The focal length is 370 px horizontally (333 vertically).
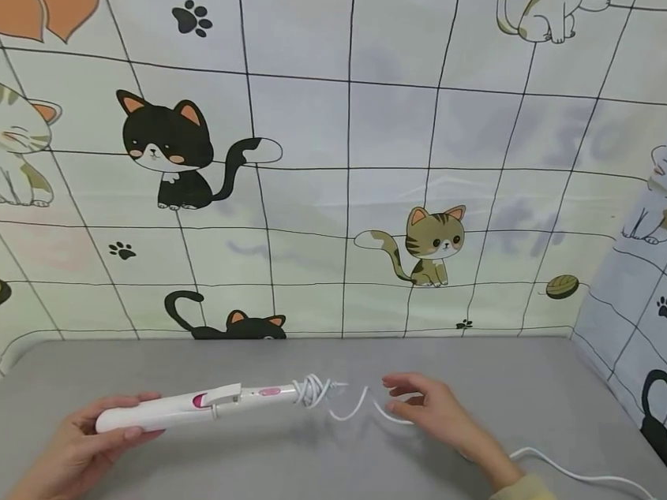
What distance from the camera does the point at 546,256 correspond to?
633mm

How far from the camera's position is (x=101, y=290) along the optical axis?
64.5cm

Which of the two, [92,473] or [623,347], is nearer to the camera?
[92,473]

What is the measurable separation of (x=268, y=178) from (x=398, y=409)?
0.377 m

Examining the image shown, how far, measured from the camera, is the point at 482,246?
616 mm

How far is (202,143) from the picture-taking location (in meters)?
0.481

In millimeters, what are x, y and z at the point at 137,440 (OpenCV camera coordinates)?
(-221, 243, 471)

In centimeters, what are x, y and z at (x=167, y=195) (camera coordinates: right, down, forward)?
(-21.7, -8.1, 54.0)

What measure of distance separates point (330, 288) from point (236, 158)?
0.281 meters

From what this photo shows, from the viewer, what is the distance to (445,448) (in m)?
0.525

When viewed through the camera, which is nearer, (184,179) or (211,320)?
(184,179)

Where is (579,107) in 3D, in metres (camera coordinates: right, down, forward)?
(0.355, -0.231, 0.495)

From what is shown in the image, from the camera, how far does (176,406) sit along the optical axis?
481 mm

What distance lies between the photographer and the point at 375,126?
0.494 meters

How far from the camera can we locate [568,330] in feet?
2.328

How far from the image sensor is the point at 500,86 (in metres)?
0.473

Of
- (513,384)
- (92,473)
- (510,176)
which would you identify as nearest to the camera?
(92,473)

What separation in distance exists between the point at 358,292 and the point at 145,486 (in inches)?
15.40

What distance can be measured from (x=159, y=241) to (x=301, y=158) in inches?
10.07

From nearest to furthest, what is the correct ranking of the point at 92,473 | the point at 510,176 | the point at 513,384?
the point at 92,473
the point at 510,176
the point at 513,384

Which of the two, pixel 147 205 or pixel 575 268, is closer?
pixel 147 205

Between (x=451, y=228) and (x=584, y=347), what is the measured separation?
396 mm

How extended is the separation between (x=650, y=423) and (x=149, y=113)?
0.839m
